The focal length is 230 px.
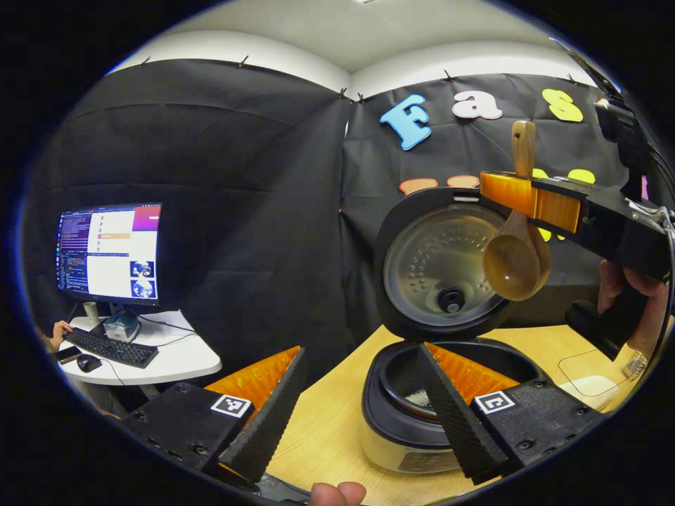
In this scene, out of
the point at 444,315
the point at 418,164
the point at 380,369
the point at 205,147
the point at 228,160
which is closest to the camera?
the point at 380,369

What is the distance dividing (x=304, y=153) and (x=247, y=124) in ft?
0.965

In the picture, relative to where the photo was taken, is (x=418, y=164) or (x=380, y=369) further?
(x=418, y=164)

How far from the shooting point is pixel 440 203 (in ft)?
0.705

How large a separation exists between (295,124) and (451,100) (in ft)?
2.290

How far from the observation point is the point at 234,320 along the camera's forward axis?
0.732m

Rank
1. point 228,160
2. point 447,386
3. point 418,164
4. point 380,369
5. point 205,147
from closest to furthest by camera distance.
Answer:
point 447,386 < point 380,369 < point 205,147 < point 228,160 < point 418,164

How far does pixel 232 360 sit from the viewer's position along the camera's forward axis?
2.332 feet

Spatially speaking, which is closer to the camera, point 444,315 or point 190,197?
point 444,315

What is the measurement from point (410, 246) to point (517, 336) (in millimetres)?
573

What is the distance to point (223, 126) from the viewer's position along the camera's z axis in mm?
607

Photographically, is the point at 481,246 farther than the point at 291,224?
No

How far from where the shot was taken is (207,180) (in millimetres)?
631

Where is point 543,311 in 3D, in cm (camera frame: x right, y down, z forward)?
(67.6, 22.5, 47.6)

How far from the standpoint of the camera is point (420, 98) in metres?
0.746

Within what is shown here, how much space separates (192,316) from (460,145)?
4.029 ft

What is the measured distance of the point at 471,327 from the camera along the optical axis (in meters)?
0.271

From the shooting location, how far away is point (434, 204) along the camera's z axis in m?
0.217

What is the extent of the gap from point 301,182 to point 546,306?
1.062m

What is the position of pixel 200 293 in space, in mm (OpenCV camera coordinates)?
(-487, 156, 664)

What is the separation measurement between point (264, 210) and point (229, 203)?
0.137m

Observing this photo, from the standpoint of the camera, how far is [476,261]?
248 millimetres

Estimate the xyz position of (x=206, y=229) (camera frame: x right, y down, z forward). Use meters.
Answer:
(-0.453, -0.091, 0.668)
